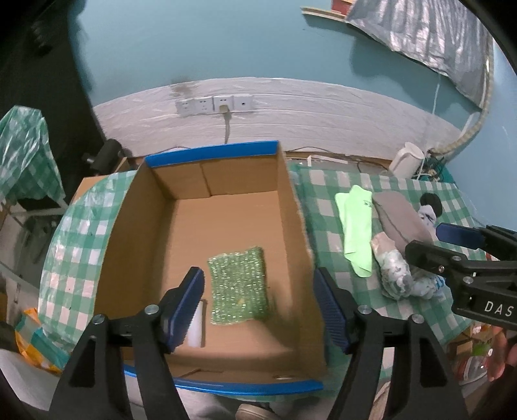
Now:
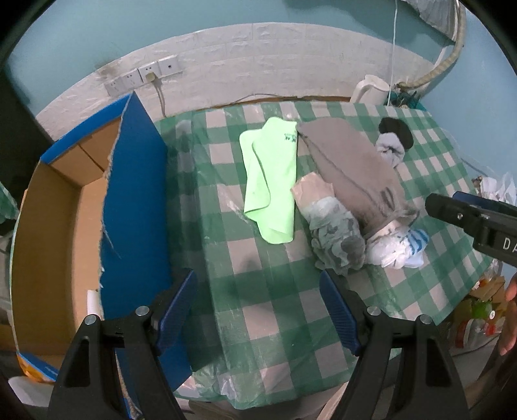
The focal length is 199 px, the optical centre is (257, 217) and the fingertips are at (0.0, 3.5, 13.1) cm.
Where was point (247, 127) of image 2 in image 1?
[339, 190]
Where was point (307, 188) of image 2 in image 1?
[382, 242]
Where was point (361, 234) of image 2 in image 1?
[411, 274]
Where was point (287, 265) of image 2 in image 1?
[367, 291]
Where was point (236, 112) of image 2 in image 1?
[331, 175]
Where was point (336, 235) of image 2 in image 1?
[399, 273]
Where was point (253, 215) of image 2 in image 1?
[349, 257]
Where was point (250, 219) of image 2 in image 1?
[347, 259]
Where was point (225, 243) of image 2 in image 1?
[334, 273]
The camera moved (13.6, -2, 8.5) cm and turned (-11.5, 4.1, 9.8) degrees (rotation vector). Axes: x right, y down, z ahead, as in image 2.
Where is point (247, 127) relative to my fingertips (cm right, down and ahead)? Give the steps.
Match in image 1: (339, 190)
Lens distortion: too large to triangulate
Depth by eye ≈ 27.6 cm
Right of the camera ≈ -1.5 cm
Down from the camera ≈ -13.6 cm
From the fingertips = (right, down, depth) - fingertips = (-1.5, -13.6, 27.6) - (0.0, 3.5, 13.1) = (-1.5, -17.1, 14.5) cm
Between the fingers? no
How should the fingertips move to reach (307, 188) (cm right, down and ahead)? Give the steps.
Match in image 1: (382, 242)
Lens distortion: too large to triangulate
Depth by eye ≈ 22.3 cm
Right of the camera ≈ 5.8 cm
Down from the camera ≈ -3.4 cm
From the fingertips = (right, down, depth) - fingertips = (5.8, -3.4, 22.3) - (0.0, 3.5, 13.1) = (5.8, -6.9, 9.2) cm
Between the fingers? no
